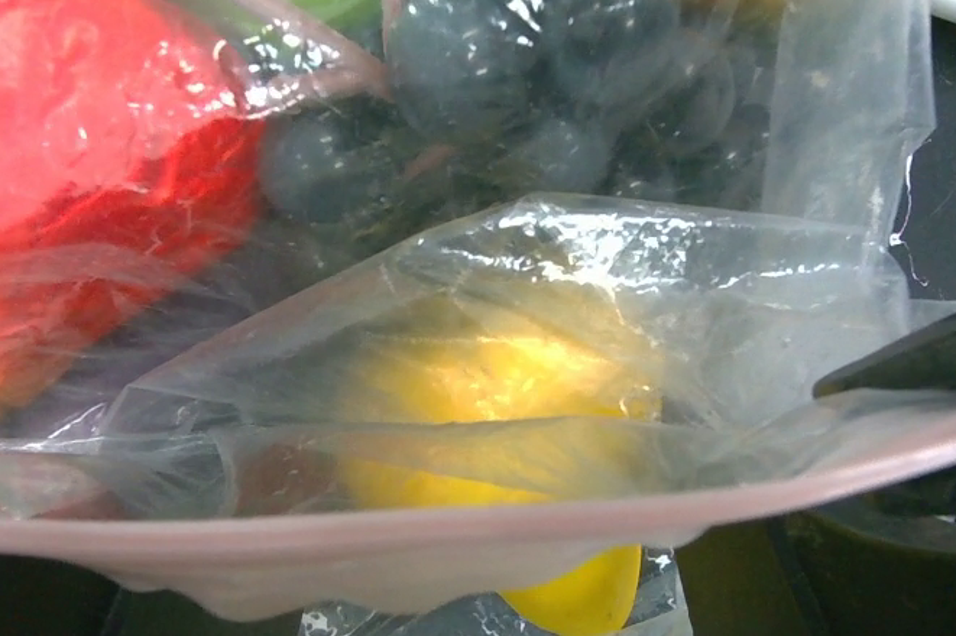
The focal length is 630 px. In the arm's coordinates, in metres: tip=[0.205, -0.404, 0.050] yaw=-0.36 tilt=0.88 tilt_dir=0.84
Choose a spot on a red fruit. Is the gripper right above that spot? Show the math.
Red fruit: at (22, 116)
Spot straight below the gripper: (453, 390)
Gap right in the picture ≈ -0.080 m
Gap up in the picture ≈ 0.050 m
Picture right, in the arm's axes = (cos(yaw), sin(yaw)) = (cos(-0.36), sin(-0.36)) = (0.936, -0.352)
Picture up, in the arm's axes = (-sin(yaw), cos(yaw)) = (0.352, 0.936)
Move = gap right × picture right + gap up × picture up = -0.080 × (0.936, -0.352) + 0.050 × (0.352, 0.936) = (-0.057, 0.075) m
Goal = tip + move = (0.205, -0.404) + (-0.057, 0.075) = (0.148, -0.329) m
Distance to move = √((-0.057)² + 0.075²) = 0.094 m
Lined up (within 0.02 m)? 0.094 ≥ 0.02, so no
